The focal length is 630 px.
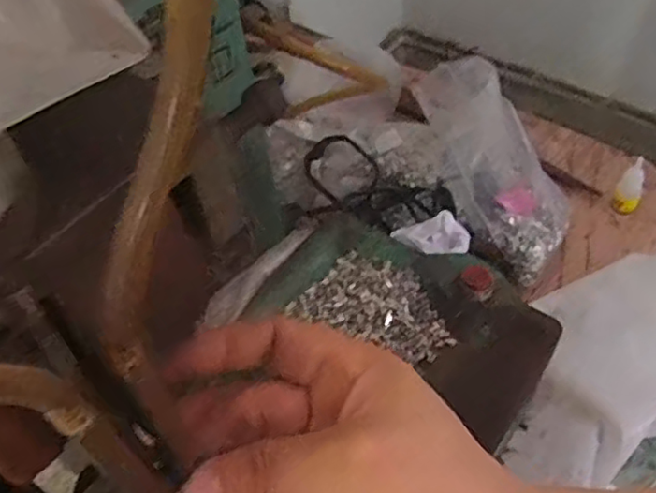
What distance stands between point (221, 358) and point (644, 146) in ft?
5.767

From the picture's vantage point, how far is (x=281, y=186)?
68.5 centimetres

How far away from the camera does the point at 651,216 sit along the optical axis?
0.701 metres

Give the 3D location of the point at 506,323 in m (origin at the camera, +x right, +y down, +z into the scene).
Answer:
(0.129, 0.056, 0.450)

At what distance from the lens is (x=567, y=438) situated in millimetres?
462

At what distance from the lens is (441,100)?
26.57 inches

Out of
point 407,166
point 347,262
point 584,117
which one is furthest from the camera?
point 584,117

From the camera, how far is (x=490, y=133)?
0.640 meters

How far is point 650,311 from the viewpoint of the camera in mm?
542

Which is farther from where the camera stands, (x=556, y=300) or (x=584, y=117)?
(x=584, y=117)

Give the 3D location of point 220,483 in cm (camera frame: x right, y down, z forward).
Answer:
(-3.6, 8.0, 21.6)

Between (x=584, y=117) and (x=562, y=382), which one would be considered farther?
(x=584, y=117)

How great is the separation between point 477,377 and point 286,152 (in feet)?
1.183

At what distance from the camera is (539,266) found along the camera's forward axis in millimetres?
584

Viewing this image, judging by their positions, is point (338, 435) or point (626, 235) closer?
point (338, 435)

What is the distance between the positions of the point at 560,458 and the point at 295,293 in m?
0.231

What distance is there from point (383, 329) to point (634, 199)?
41.4 cm

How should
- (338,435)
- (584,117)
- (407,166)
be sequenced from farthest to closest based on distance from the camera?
1. (584,117)
2. (407,166)
3. (338,435)

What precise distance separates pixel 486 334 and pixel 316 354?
0.240 m

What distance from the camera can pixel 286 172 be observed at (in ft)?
2.256

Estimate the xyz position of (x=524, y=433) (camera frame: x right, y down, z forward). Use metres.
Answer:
(0.148, 0.141, 0.469)

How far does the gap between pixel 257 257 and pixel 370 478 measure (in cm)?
30.0

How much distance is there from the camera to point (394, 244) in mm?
510
